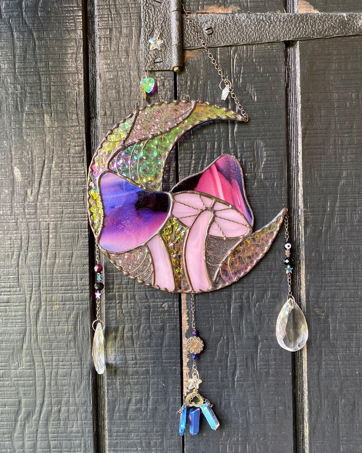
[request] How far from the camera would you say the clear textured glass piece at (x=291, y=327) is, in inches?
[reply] 14.4 inches
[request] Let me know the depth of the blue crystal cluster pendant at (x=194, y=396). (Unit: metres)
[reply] 0.371 metres
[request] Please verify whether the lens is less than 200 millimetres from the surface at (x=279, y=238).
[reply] no
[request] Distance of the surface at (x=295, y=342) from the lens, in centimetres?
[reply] 36.7 centimetres
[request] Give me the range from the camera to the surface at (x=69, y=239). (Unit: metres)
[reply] 0.378 metres
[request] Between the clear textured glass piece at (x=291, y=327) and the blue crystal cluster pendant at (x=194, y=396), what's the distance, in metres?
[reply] 0.117 metres
